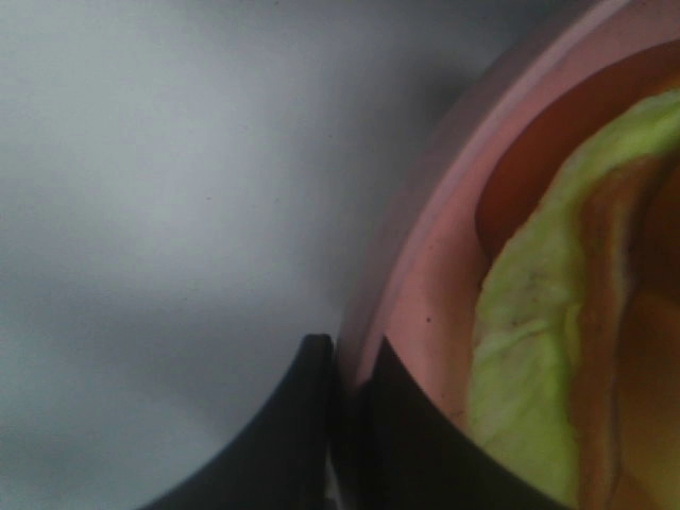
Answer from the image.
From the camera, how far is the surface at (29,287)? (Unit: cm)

17.8

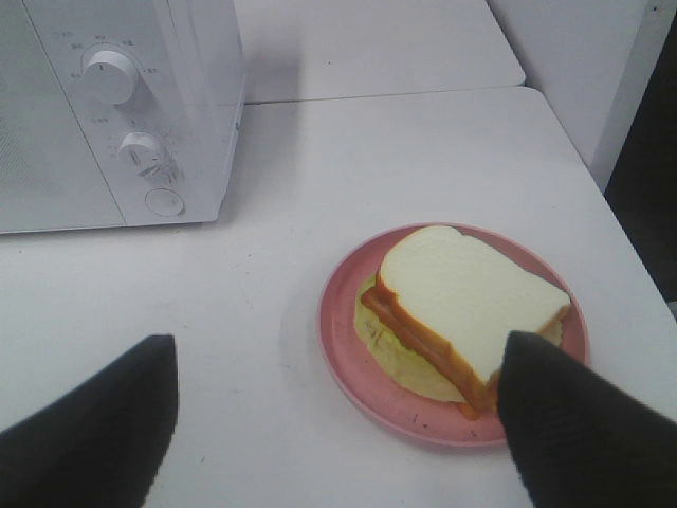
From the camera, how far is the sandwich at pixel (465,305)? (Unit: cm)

40.1

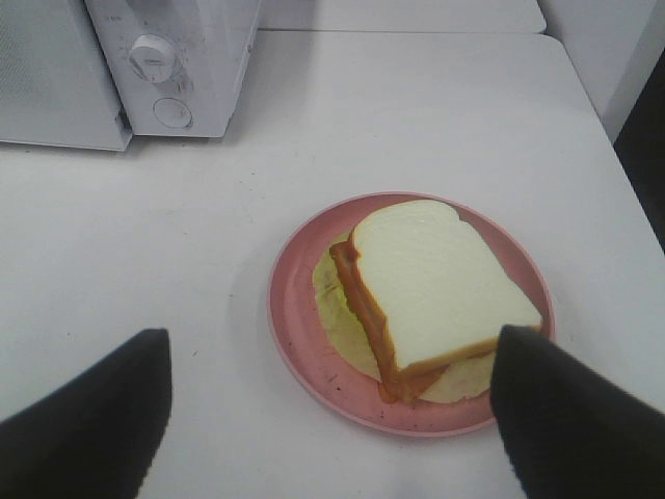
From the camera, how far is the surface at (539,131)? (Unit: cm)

56.1

